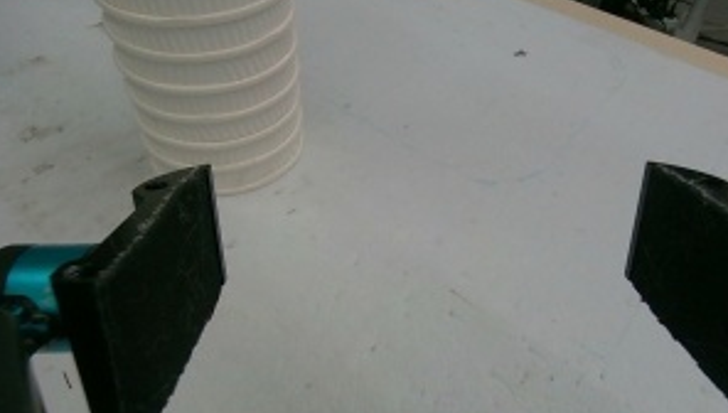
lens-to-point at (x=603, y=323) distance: 212 millimetres
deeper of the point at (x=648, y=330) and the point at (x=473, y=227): the point at (x=473, y=227)
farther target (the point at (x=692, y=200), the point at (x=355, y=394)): the point at (x=355, y=394)
